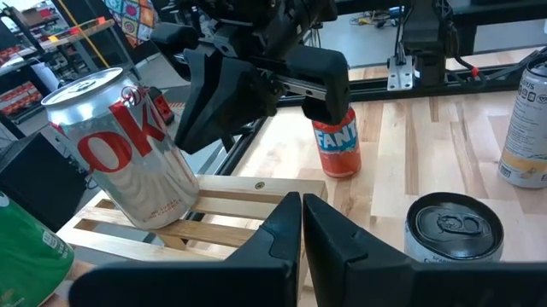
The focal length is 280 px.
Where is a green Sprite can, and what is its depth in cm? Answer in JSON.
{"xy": [37, 256], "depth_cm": 19.5}
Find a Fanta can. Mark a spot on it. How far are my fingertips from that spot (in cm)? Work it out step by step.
Where the fingertips would meet: at (301, 204), depth ~ 11.0 cm
Fanta can: at (337, 137), depth ~ 40.4 cm
Ahead = object depth - fingertip depth = 40.4 - 11.0 = 29.4 cm
Right of the fingertips ~ 7.9 cm
Down from the fingertips ~ -4.6 cm
Straight-line distance = sqrt(ahead**2 + right**2 + down**2) = sqrt(29.4**2 + 7.9**2 + (-4.6)**2) = 30.8 cm
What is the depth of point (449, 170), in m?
0.412
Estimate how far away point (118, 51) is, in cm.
377.0
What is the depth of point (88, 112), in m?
0.171
